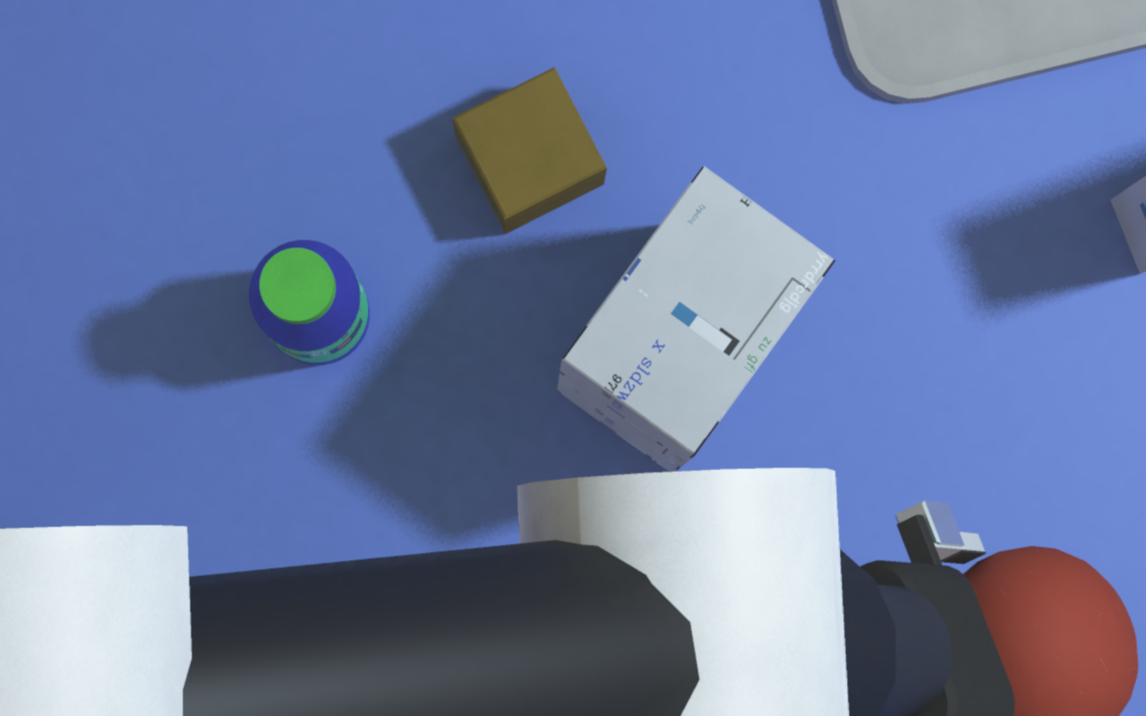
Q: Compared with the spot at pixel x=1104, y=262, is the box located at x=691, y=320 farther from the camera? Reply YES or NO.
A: NO
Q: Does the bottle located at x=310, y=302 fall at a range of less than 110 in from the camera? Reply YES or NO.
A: YES
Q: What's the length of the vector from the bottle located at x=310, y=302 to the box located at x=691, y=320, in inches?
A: 6
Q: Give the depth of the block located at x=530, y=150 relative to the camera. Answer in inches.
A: 46
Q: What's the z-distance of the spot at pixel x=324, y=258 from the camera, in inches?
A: 44
